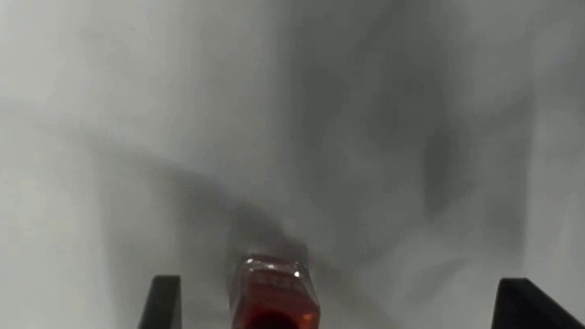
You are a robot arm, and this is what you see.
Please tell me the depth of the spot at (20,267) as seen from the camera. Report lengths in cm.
Seen from the camera, the spot at (20,267) lies at a depth of 21.9 cm.
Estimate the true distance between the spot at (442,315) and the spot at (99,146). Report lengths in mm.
The straight-line distance between the spot at (442,315) and the spot at (99,146) is 147 mm.
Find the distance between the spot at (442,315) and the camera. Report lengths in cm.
Seen from the camera, the spot at (442,315) lies at a depth of 23.3 cm.
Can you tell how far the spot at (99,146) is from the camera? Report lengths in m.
The range from the camera to the spot at (99,146) is 0.214 m.
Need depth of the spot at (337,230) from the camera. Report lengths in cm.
From where the picture was taken, the spot at (337,230) is about 22.5 cm away.
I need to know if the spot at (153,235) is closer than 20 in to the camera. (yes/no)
Yes.
